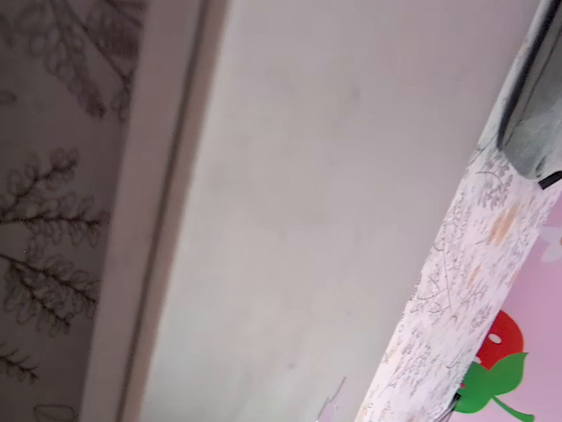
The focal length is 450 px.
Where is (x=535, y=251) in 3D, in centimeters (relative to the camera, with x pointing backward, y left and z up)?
(-69.8, -32.6, -6.1)

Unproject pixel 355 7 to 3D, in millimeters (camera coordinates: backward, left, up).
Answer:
(-68, -8, 24)

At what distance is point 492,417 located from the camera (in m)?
0.69

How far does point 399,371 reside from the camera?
1.060 ft

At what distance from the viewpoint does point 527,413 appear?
672mm

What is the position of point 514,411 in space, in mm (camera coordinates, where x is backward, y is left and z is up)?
(-677, -314, -265)

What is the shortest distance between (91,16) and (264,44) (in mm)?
27

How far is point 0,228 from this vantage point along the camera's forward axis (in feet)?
0.20

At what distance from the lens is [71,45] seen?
0.209ft

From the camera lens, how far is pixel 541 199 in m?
0.52

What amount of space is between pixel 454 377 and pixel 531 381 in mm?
165

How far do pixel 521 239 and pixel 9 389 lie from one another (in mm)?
535

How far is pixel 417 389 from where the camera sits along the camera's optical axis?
16.03 inches

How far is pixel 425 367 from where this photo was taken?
0.39 metres

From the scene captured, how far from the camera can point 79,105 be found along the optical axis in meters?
0.07

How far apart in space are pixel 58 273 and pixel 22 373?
0.064ft
